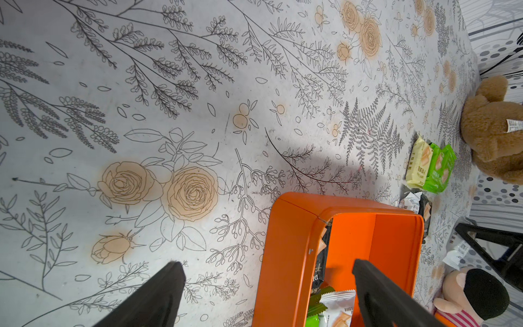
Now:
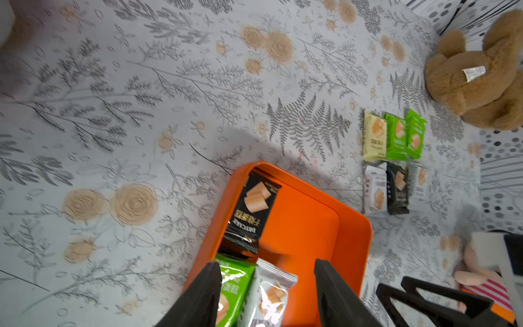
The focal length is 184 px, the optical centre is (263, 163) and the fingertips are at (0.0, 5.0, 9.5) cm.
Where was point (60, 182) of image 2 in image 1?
[100, 145]
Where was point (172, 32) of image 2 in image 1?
out of view
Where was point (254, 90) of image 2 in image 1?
[338, 81]
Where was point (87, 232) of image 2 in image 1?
[127, 223]
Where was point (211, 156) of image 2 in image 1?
[284, 149]
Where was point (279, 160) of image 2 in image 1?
[341, 170]
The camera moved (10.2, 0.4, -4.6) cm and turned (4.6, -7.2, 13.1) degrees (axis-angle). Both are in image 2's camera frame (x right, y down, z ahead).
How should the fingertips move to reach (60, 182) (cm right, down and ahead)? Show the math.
Match in image 1: (100, 145)
Lens distortion: small
With the camera's turn undone = (100, 145) rotated by (-4.6, 7.2, -13.1) degrees = (138, 192)
Parallax in x = 138 - 60 = 78 px
Pixels from centre = 138 - 263 = -125 px
Depth = (focal length · move right - pixels from centre · move ahead) / parallax = (184 · 10.2 - (-125) · (-4.6)) / 78 = (1876.8 - 575) / 78 = 1301.8 / 78 = 16.7 cm
Right of the camera = (x - centre x) · depth / focal length = (60 - 263) · 16.7 / 184 = -18.4 cm
Down from the camera = (y - centre y) · depth / focal length = (182 - 163) · 16.7 / 184 = 1.7 cm
Offset = (right, down, depth) - fingertips = (-18.4, 1.7, 16.7) - (0.0, 5.0, 9.5) = (-18.4, -3.3, 7.2) cm
Between the fingers? no
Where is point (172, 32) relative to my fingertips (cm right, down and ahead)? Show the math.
Match in image 1: out of view, so can't triangulate
Estimated depth ≈ 21.3 cm
Right of the camera ≈ -10.6 cm
Down from the camera ≈ -14.4 cm
Offset = (right, down, depth) - fingertips = (-10.6, -14.4, 21.3) - (0.0, 5.0, 9.5) = (-10.6, -19.4, 11.8) cm
Between the fingers? no
